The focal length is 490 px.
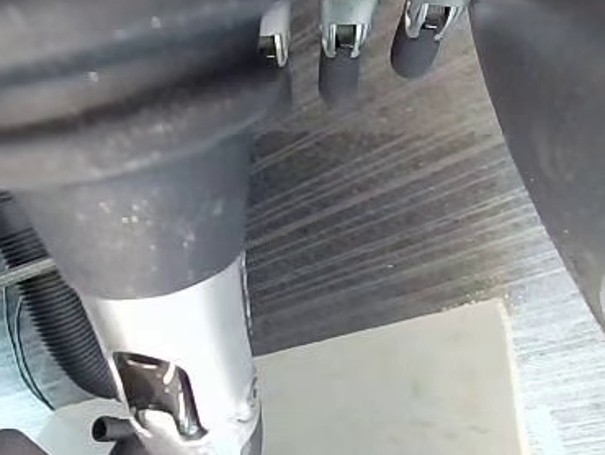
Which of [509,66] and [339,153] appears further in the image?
[339,153]

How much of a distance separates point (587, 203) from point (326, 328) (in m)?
0.632

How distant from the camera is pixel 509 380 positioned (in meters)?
0.514

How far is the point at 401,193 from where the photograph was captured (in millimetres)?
567

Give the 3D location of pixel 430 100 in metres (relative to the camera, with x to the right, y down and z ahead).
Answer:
(0.123, -0.121, 0.513)

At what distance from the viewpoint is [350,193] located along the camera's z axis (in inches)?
22.82

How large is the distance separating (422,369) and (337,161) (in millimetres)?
257

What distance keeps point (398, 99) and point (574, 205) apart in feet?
1.526

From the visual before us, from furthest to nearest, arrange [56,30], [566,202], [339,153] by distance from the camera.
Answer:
[339,153] > [566,202] > [56,30]

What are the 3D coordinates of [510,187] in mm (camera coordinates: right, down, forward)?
(212, -39, 540)

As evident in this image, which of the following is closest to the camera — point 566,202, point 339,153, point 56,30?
point 56,30

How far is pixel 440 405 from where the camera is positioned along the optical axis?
0.524 meters

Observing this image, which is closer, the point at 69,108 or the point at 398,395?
the point at 69,108

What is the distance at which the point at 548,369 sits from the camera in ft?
2.131

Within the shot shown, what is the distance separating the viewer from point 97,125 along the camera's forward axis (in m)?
0.045

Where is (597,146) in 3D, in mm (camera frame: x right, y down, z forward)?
(36, -9, 65)

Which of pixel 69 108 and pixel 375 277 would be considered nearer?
pixel 69 108

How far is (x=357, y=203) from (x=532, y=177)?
0.495 m

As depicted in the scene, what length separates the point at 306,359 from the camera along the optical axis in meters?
0.683

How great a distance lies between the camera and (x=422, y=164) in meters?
0.546

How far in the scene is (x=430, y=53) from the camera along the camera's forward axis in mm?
164

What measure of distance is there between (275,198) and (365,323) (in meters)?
0.211

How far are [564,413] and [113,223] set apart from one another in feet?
2.548
